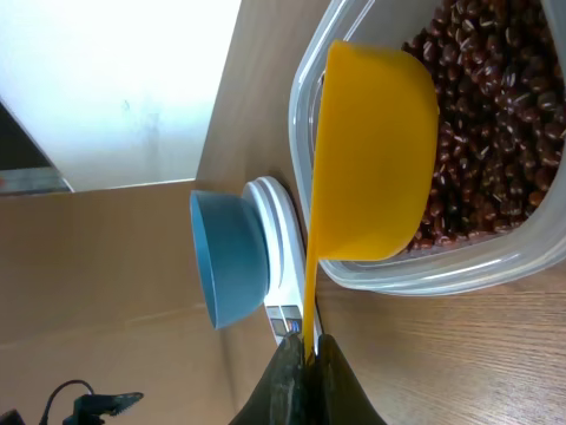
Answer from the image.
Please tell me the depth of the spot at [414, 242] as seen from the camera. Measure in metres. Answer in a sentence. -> Looking through the camera, the spot at [414, 242] is about 0.180 m away.
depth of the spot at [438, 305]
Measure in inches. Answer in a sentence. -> The estimated depth of the spot at [438, 305] from the camera is 9.0 in.
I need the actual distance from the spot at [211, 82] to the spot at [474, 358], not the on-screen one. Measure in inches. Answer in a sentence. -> Going straight from the spot at [211, 82] to the spot at [474, 358] covers 27.2 in.
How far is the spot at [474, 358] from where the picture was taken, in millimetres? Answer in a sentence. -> From the viewpoint of this photo, the spot at [474, 358] is 205 mm away.
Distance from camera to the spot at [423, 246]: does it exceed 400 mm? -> No
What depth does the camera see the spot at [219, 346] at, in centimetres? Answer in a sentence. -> The spot at [219, 346] sits 122.2 cm from the camera.
